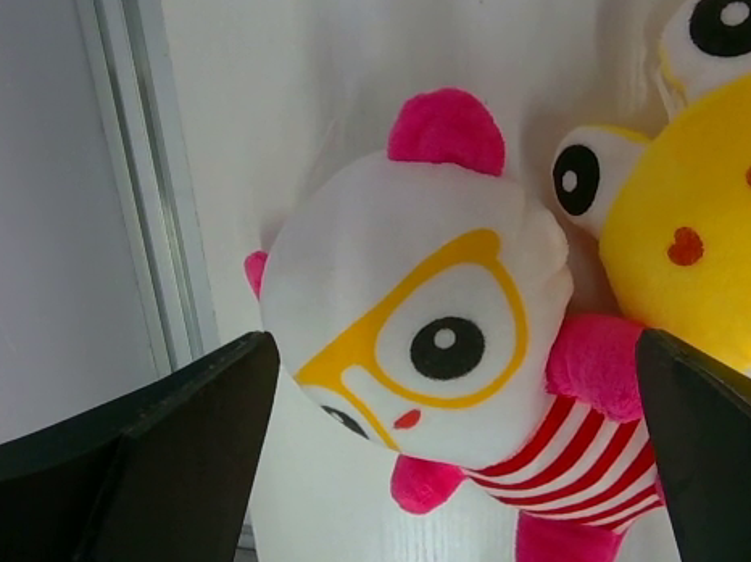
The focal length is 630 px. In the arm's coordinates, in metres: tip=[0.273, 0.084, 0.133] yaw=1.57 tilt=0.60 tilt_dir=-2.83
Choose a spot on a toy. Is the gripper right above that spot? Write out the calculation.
Toy: at (411, 289)
Spot straight below the gripper: (479, 299)
Offset right in the image: about -0.019 m
Offset up in the image: about 0.003 m
Image right, in the arm's axes = (cos(yaw), sin(yaw)) = (cos(1.57), sin(1.57)) = (0.001, 1.000)
Image up, in the arm's axes = (-sin(yaw), cos(yaw)) = (-1.000, 0.001)
Move = offset right * image right + offset up * image up = -0.019 * (0.001, 1.000) + 0.003 * (-1.000, 0.001) = (-0.003, -0.019) m
New position = tip + move = (0.273, 0.084) + (-0.003, -0.019) = (0.270, 0.065) m
Length of the move = sqrt((-0.003)^2 + (-0.019)^2) = 0.019 m
Lined up (within 0.02 m)? 0.019 < 0.02, so yes
